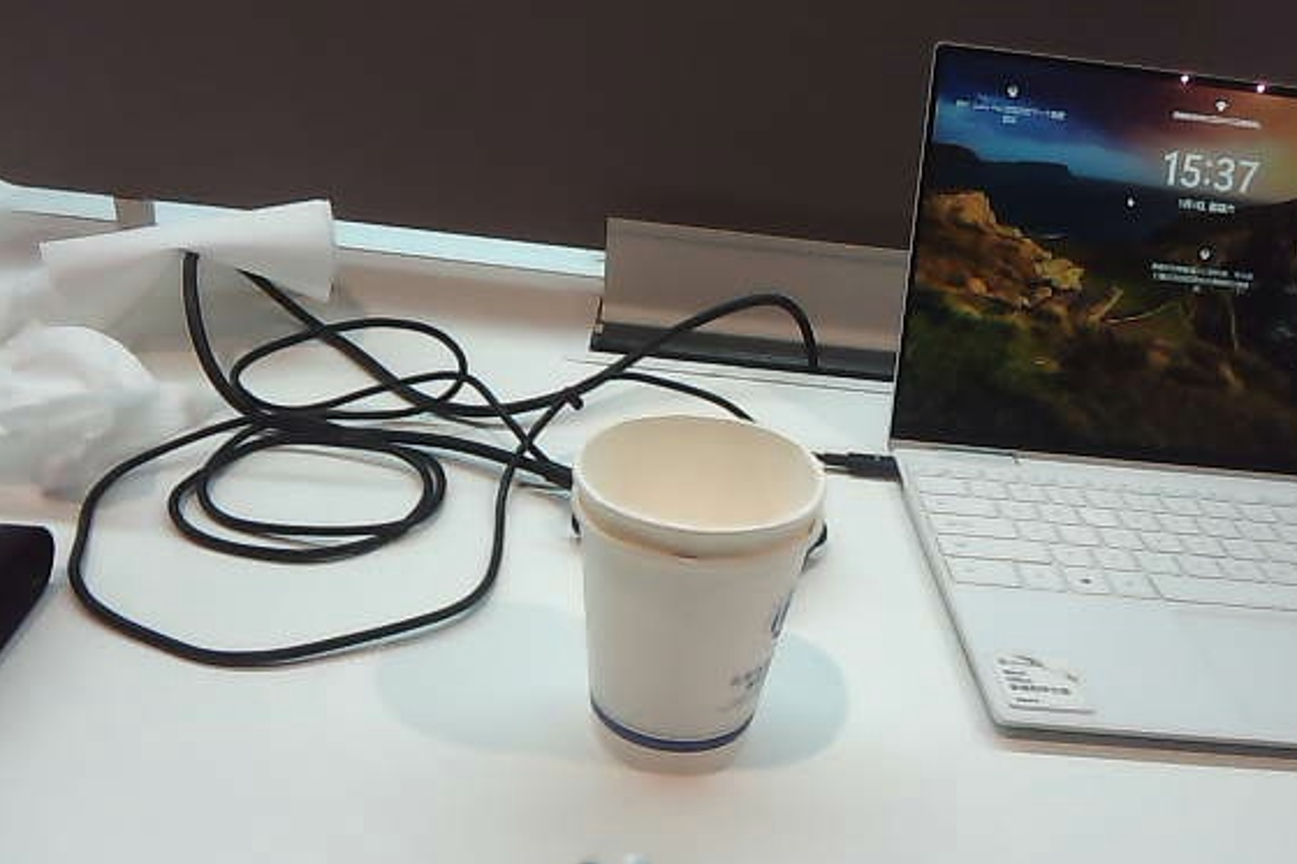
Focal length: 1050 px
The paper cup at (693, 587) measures 60 millimeters across.
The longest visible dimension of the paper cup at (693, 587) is 110 millimeters.
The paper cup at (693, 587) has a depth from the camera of 284 millimeters.
